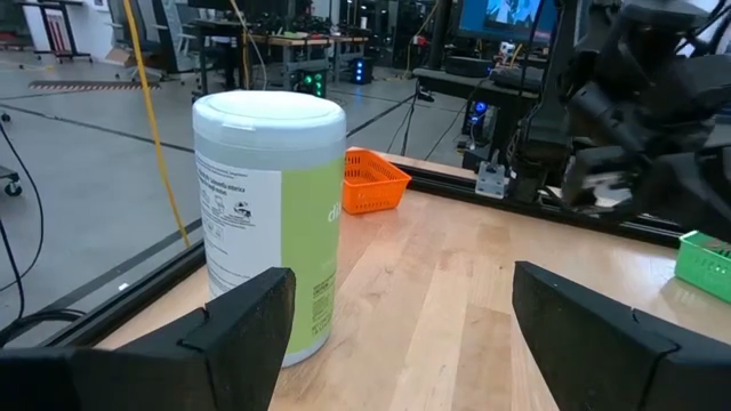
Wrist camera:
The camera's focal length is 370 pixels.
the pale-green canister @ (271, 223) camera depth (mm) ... 249
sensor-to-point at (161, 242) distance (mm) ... 1880
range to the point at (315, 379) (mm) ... 313
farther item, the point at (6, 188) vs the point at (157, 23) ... point at (157, 23)
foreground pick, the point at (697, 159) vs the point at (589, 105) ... point at (697, 159)
